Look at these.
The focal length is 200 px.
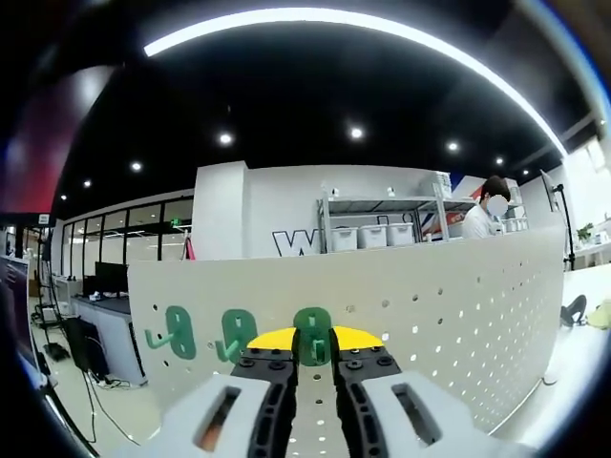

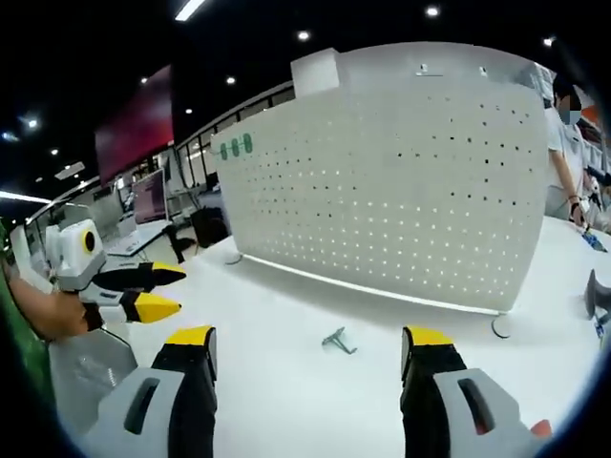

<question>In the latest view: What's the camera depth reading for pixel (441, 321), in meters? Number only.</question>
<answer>0.26</answer>
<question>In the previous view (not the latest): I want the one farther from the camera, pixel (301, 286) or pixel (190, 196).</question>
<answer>pixel (190, 196)</answer>
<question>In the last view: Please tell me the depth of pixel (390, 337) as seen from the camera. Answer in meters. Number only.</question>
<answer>0.27</answer>
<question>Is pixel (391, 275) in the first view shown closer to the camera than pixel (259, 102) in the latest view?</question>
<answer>Yes.</answer>
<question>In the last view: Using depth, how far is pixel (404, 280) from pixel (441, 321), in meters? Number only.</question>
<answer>0.10</answer>
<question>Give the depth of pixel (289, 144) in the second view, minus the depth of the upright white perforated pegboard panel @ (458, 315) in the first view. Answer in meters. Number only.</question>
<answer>0.21</answer>
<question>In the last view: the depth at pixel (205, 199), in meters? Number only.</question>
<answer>2.66</answer>
